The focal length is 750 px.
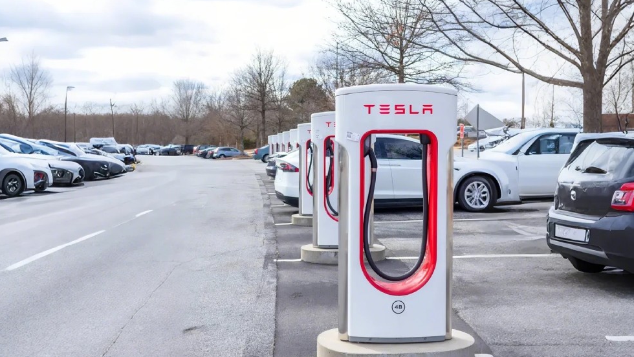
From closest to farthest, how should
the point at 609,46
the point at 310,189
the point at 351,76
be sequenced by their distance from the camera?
the point at 310,189, the point at 609,46, the point at 351,76

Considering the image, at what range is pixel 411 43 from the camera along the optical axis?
1756 cm

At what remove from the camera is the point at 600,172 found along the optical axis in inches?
284

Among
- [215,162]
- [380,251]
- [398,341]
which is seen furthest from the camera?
[215,162]

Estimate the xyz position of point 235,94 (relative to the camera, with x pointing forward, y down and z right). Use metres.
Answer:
(73.96, -8.32, -8.03)

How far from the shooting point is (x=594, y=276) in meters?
7.97

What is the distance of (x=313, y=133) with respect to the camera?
9.73 meters

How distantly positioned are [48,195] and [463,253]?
1602 cm

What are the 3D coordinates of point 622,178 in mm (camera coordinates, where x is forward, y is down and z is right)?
(6893, 0, 2847)

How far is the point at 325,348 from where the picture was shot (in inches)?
192

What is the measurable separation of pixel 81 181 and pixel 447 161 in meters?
25.7

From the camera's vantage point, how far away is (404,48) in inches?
856

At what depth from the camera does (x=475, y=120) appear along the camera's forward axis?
2139 centimetres

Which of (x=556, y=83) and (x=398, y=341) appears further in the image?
(x=556, y=83)

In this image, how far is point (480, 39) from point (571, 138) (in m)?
3.09

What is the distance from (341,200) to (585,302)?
3067 millimetres

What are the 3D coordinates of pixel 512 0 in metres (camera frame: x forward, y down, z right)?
(16.34, -3.91, 4.29)

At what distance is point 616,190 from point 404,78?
68.0 feet

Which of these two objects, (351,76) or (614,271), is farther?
(351,76)

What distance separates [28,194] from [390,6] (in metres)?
12.1

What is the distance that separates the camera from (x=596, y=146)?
24.7 feet

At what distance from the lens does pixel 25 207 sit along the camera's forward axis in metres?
17.8

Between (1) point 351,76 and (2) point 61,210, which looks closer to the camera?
(2) point 61,210
